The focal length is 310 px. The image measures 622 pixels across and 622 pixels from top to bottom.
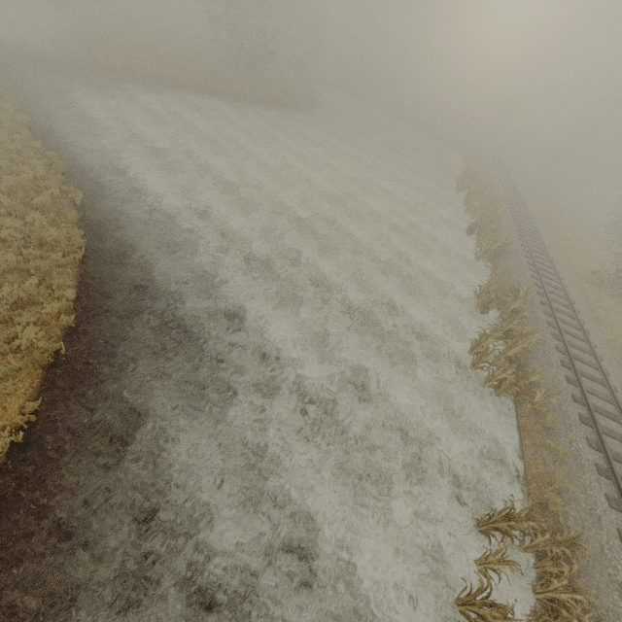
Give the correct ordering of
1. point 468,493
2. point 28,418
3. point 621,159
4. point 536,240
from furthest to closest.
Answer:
point 621,159, point 536,240, point 468,493, point 28,418

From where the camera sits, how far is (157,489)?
276 inches

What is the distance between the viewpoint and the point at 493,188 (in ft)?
112

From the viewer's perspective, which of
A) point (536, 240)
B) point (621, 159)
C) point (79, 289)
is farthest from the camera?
point (621, 159)

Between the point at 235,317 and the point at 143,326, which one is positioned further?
the point at 235,317

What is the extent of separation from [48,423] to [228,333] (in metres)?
5.10

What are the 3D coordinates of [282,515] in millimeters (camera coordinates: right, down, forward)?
(-683, 4872, 7406)

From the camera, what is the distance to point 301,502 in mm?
7719

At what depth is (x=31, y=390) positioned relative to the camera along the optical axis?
24.9 ft

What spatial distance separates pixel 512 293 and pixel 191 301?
16.6m

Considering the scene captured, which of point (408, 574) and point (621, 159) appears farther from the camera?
point (621, 159)

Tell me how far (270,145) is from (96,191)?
15668 millimetres

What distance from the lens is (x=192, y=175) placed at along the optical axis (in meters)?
18.1

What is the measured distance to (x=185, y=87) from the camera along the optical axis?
29.5 metres

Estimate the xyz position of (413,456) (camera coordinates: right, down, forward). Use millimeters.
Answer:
(3140, 4449, 9523)

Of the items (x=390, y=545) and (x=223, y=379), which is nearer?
(x=390, y=545)

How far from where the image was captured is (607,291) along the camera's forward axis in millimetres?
23328

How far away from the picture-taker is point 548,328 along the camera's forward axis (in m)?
15.6
